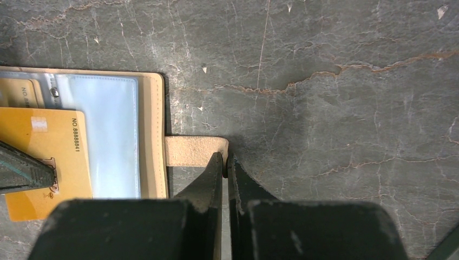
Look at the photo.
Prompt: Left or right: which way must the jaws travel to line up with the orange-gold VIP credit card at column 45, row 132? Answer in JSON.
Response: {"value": "left"}

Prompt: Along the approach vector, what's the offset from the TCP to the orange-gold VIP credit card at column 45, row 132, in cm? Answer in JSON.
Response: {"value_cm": 2}

